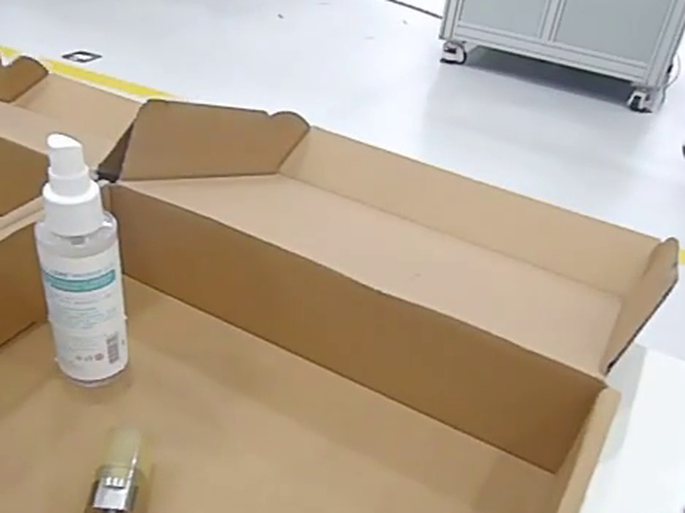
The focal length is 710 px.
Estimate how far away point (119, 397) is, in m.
0.40
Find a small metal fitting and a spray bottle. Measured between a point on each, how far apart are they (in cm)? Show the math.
Small metal fitting: pixel (113, 502), depth ≈ 32.6 cm
Spray bottle: pixel (82, 285), depth ≈ 37.3 cm
Difference across the image ≈ 10.8 cm
Depth difference = 37.3 - 32.6 = 4.7 cm
Total distance = √(difference across the image² + depth difference²) = √(10.8² + 4.7²) = 11.8 cm
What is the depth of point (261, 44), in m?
3.11
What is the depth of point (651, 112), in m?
2.70
